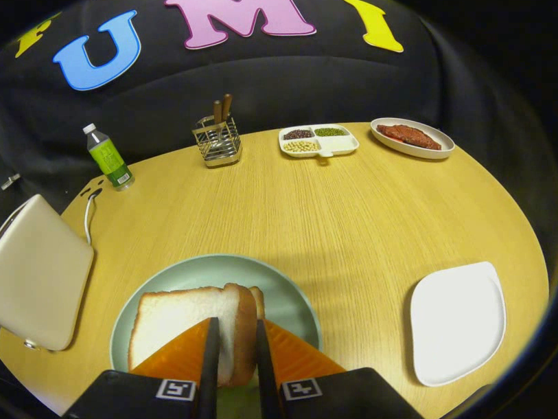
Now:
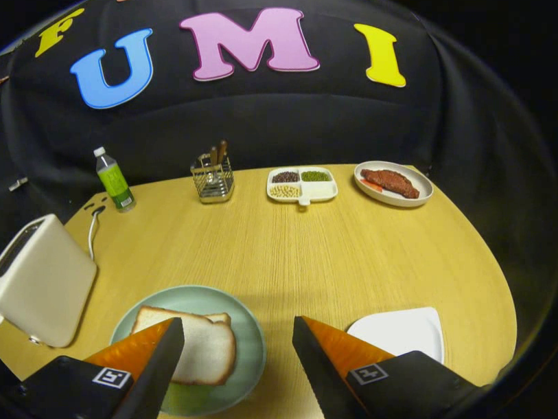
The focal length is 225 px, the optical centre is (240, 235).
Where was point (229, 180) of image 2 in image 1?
[236, 142]
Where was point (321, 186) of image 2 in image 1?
[339, 140]
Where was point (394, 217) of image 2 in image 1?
[423, 168]
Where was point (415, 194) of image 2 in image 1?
[437, 147]
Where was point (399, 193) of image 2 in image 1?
[421, 146]
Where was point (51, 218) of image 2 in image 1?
[36, 198]
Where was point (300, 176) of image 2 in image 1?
[314, 133]
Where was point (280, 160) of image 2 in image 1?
[288, 122]
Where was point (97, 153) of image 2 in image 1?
[86, 130]
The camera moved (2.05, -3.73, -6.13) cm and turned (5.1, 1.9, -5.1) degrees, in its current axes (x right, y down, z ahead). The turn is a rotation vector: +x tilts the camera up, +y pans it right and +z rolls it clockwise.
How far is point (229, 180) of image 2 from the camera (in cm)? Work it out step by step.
In image 1: (236, 142)
Lens distortion: too large to triangulate
Depth by eye ≈ 50.4 cm
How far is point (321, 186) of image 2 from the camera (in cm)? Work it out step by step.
In image 1: (339, 140)
Lens distortion: too large to triangulate
Depth by eye ≈ 45.5 cm
